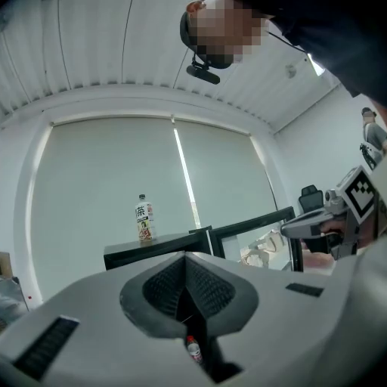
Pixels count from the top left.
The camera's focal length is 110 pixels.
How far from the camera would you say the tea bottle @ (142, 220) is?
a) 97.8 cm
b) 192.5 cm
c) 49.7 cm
c)
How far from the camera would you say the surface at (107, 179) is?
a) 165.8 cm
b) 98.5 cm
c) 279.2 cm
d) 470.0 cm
b)
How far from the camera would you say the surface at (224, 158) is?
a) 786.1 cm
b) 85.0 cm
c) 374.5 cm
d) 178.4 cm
d)
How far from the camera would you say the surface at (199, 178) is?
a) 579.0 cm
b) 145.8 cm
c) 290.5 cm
b)
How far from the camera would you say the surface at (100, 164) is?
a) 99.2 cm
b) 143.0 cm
a)
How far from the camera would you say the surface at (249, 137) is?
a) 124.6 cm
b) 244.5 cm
b)
